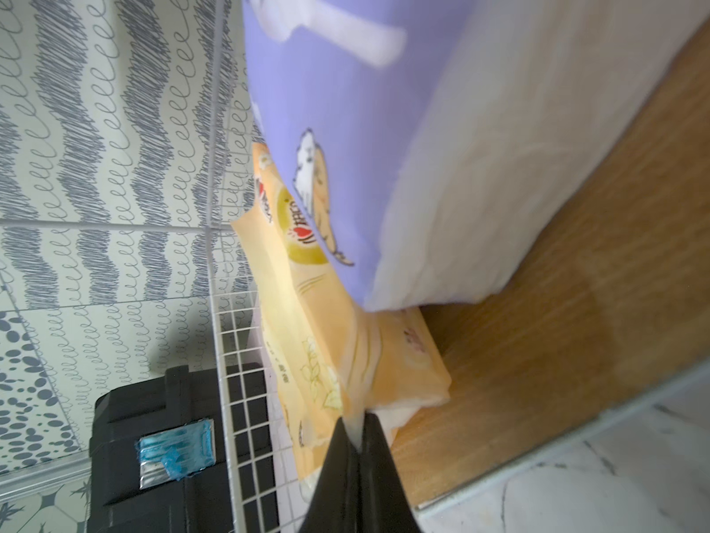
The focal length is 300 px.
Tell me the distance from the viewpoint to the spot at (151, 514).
306 mm.
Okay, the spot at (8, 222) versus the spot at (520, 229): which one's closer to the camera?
The spot at (520, 229).
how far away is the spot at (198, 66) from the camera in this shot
269 mm.
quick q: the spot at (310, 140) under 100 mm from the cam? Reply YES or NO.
YES.
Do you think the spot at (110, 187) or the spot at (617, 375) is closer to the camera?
The spot at (617, 375).
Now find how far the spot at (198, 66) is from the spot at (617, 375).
347 mm.
